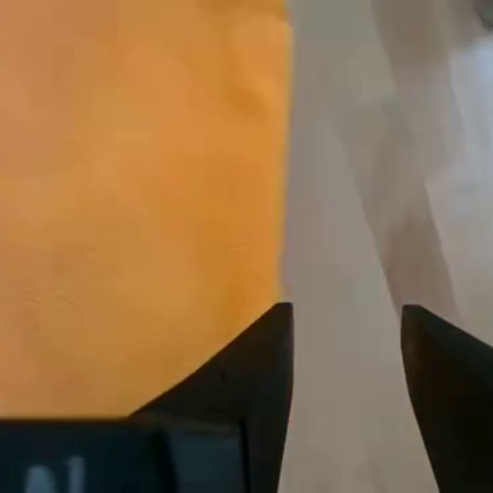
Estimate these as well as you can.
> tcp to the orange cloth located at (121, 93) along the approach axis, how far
0.068 m from the fingertips.
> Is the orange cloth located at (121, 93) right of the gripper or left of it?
It's left for the orange cloth located at (121, 93).
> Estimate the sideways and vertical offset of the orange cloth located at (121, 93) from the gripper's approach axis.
Move 0.078 m left and 0.051 m up.
